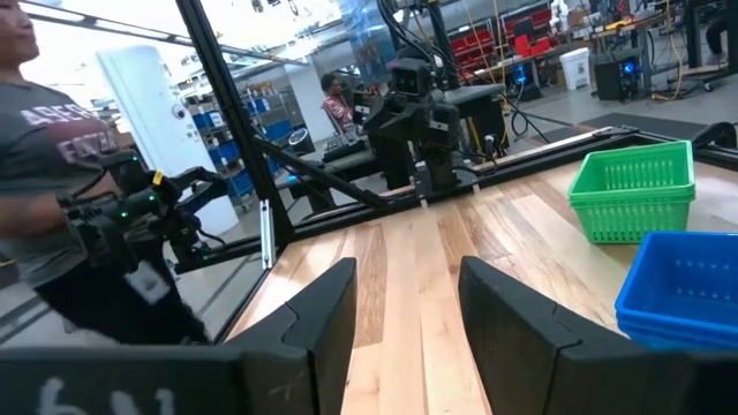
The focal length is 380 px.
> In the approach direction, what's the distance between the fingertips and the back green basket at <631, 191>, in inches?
10.8 inches
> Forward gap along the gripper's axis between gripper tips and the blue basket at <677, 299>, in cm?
16.7 centimetres
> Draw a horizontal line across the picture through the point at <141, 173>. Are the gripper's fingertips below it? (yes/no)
yes
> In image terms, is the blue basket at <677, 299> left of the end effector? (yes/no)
no
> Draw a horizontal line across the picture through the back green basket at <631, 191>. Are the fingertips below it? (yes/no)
yes
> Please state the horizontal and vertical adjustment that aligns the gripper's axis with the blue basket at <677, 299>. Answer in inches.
9.5 inches to the right, 4.8 inches down
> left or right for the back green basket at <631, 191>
right
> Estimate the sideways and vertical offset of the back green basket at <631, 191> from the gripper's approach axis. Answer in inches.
10.2 inches to the right, 2.5 inches down
